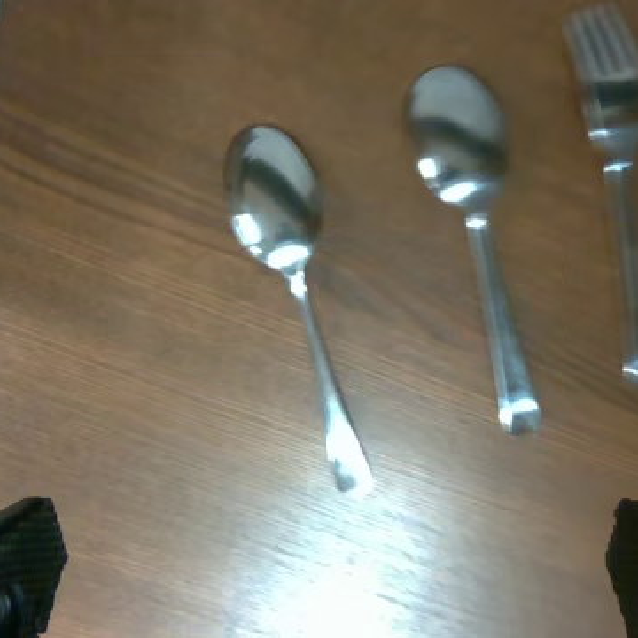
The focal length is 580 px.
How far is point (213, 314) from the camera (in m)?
0.283
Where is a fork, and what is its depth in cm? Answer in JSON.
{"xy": [608, 61], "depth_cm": 26.8}
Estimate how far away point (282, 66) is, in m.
0.259
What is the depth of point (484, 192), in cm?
27.8
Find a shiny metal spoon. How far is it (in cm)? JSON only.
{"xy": [454, 112], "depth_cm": 26.8}
